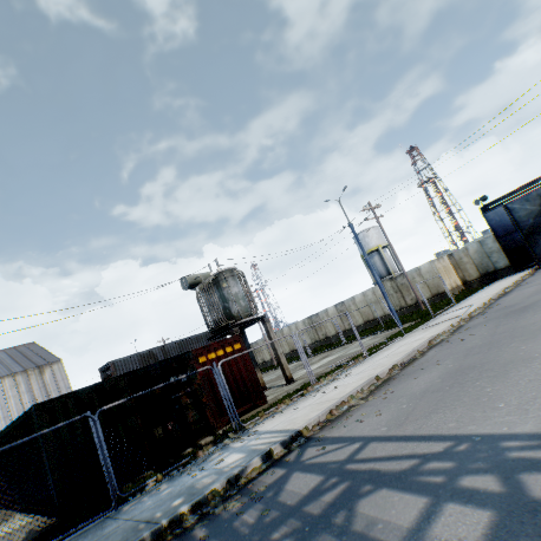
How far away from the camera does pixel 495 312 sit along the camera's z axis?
52.8 ft

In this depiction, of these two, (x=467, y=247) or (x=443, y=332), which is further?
(x=467, y=247)

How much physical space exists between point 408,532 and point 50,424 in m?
10.1

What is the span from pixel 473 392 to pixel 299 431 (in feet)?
12.6

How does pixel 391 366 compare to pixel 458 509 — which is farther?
pixel 391 366

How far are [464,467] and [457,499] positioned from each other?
0.69 m

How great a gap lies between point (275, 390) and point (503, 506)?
15.8 meters

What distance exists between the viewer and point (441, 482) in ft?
14.7

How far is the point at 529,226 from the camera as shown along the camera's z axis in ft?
100

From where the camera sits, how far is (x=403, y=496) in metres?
4.52

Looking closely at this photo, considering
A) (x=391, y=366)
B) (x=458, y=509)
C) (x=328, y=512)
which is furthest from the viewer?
(x=391, y=366)

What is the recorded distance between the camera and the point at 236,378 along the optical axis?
48.9 feet

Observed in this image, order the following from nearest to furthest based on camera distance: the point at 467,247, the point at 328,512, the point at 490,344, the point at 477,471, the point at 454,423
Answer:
1. the point at 477,471
2. the point at 328,512
3. the point at 454,423
4. the point at 490,344
5. the point at 467,247

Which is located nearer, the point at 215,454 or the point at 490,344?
the point at 215,454

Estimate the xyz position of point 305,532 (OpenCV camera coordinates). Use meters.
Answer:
(0.41, 3.14, 4.60)

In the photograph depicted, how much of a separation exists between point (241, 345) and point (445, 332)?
27.4 ft

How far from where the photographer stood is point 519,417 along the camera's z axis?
5373 mm

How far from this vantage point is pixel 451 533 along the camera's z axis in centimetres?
355

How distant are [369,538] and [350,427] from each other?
4301 millimetres

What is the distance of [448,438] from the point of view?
5.61 m

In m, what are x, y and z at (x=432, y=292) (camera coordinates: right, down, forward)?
(13.85, 1.91, 32.98)

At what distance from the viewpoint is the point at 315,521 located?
15.6 feet

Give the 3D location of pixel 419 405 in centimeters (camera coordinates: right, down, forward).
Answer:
(296, 270, 770)
